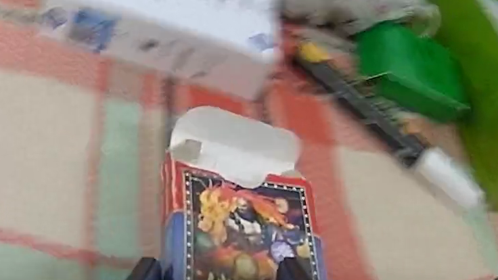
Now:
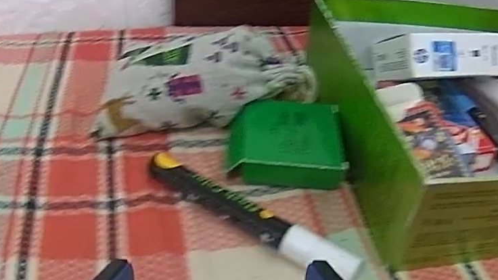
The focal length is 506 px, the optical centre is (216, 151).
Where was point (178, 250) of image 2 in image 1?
[325, 143]
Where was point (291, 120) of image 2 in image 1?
[423, 51]
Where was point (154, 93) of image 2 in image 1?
out of view
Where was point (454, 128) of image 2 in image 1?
out of view
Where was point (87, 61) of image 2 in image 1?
out of view
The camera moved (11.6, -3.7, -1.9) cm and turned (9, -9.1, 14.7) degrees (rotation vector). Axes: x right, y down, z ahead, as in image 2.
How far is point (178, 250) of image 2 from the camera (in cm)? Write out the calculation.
In image 1: (325, 143)
Lens distortion: small
Corrected for the turn = (325, 143) rotated by (-9, 9.1, -14.7) degrees = (417, 184)
Shift in x = 417 − 178 = 239 px
Pixels from centre = 417 − 216 = 201 px
Depth = (focal length × move right − pixels from centre × move ahead) / shift = (506 × 11.6 − 201 × (-1.9)) / 239 = (5869.6 − (-381.9)) / 239 = 6251.5 / 239 = 26.2 cm
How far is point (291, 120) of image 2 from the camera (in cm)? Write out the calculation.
In image 1: (423, 51)
Lens distortion: too large to triangulate
Depth ≈ 30.7 cm
